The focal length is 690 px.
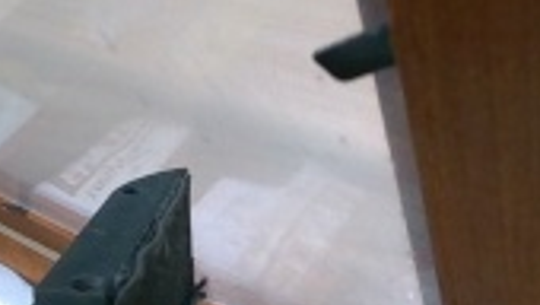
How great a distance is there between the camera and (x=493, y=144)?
6.0cm

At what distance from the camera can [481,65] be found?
54mm

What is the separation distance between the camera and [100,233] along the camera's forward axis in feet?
0.259

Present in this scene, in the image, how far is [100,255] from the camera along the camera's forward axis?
2.91 inches
